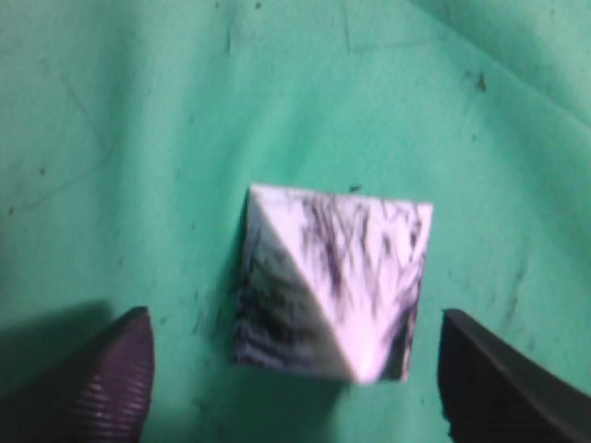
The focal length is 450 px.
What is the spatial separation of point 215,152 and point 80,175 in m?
0.045

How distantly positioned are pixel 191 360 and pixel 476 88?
0.139 metres

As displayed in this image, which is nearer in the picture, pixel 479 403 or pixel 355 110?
pixel 479 403

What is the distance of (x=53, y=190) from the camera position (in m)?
0.151

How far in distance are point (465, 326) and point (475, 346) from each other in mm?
11

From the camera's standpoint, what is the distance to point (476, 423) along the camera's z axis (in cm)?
8.7

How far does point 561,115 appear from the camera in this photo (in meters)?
0.166

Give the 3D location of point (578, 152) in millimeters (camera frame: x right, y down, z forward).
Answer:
(103, -19, 167)

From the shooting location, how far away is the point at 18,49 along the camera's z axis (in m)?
0.144

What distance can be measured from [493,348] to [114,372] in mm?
73

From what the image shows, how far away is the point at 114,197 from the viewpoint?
153 millimetres

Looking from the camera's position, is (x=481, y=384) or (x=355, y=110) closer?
(x=481, y=384)

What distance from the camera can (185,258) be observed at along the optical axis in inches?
6.11

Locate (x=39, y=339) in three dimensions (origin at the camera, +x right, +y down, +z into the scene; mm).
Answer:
(-86, 45, 153)

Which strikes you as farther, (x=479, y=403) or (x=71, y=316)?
(x=71, y=316)

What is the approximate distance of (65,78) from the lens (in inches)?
5.76

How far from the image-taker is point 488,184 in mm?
167

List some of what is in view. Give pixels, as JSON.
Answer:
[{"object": "pyramid", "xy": [331, 281]}]
